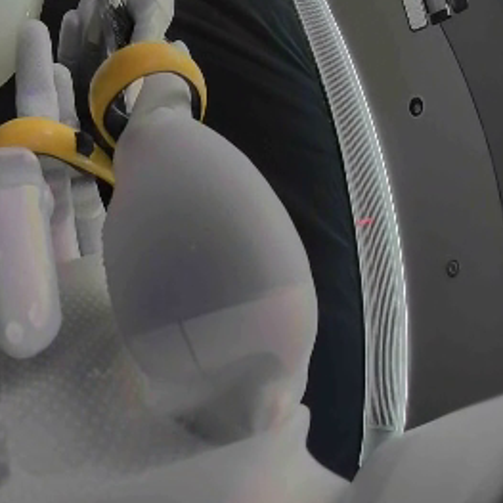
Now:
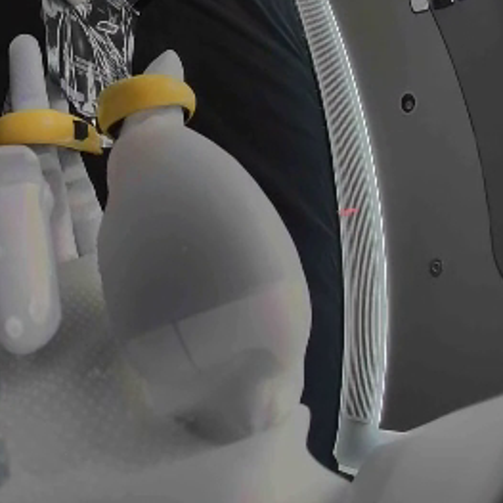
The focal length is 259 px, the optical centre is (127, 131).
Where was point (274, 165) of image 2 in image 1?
[287, 184]
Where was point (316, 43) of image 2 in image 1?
[321, 55]
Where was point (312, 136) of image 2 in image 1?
[323, 150]
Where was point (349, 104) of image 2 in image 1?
[357, 112]
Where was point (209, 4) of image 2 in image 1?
[215, 31]
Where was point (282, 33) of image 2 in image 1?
[287, 50]
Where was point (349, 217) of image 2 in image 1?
[364, 226]
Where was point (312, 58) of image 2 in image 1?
[319, 71]
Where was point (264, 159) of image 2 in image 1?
[277, 180]
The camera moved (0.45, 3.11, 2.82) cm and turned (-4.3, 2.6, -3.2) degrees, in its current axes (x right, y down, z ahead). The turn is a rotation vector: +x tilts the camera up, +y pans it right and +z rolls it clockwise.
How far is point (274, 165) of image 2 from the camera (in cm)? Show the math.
Same point in image 1: (287, 184)
Lens distortion: too large to triangulate
Estimated depth ≈ 108.1 cm
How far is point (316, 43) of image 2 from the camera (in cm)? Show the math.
Same point in image 1: (321, 55)
Lens distortion: too large to triangulate
Estimated depth ≈ 141.7 cm
